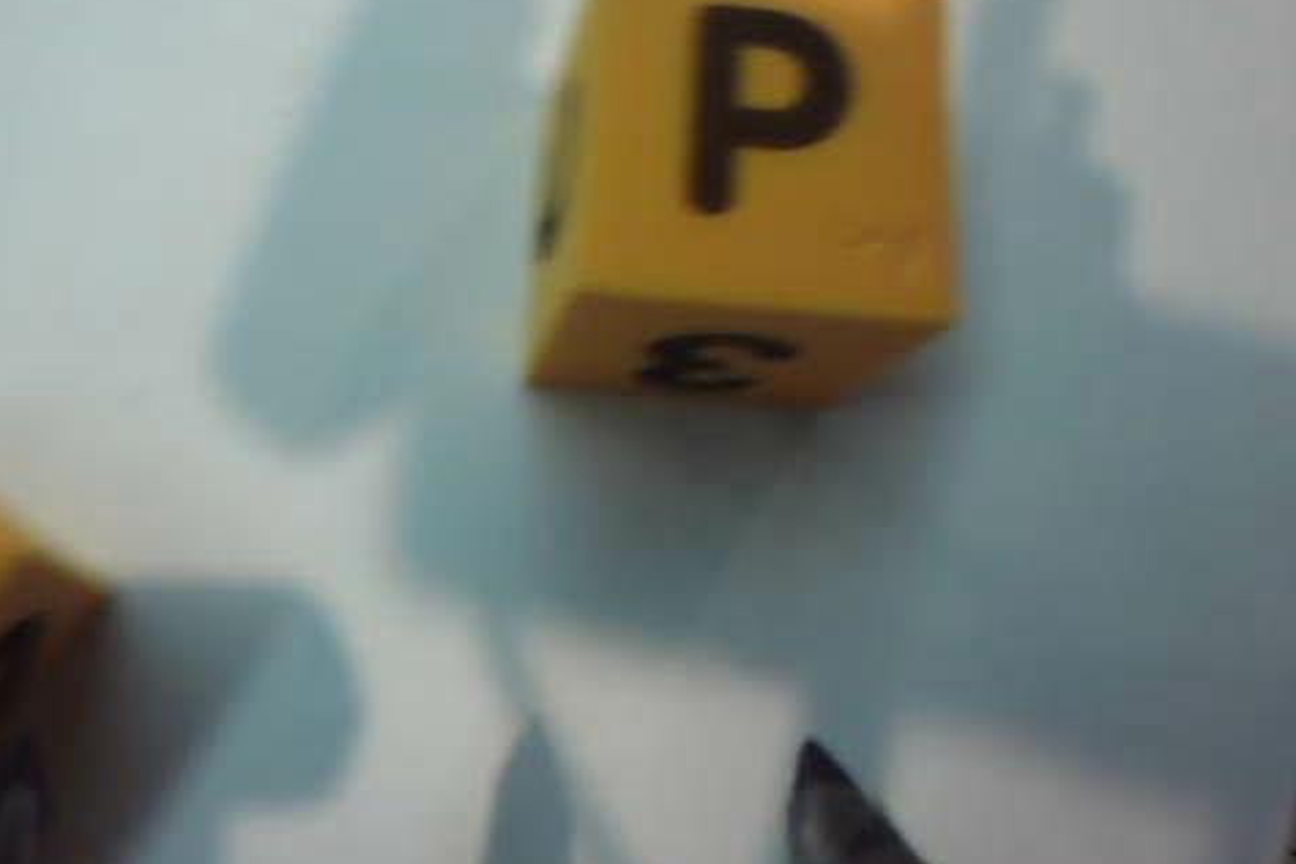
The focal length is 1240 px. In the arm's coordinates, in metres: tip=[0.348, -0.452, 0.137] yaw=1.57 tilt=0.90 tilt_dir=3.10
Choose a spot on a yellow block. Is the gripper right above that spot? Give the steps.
Yellow block: at (745, 231)
Where the gripper would land: (430, 793)
Offset right in the image: about 0.037 m
Offset up in the image: about 0.068 m
Image right, in the arm's axes = (cos(yaw), sin(yaw)) = (cos(1.57), sin(1.57)) = (0.001, 1.000)
Image up, in the arm's axes = (-sin(yaw), cos(yaw)) = (-1.000, 0.001)
Move = offset right * image right + offset up * image up = 0.037 * (0.001, 1.000) + 0.068 * (-1.000, 0.001) = (-0.068, 0.037) m
Target = tip + move = (0.348, -0.452) + (-0.068, 0.037) = (0.280, -0.415) m
Length of the move = sqrt((-0.068)^2 + 0.037^2) = 0.077 m
Lined up (within 0.02 m)? 0.077 >= 0.02, so no
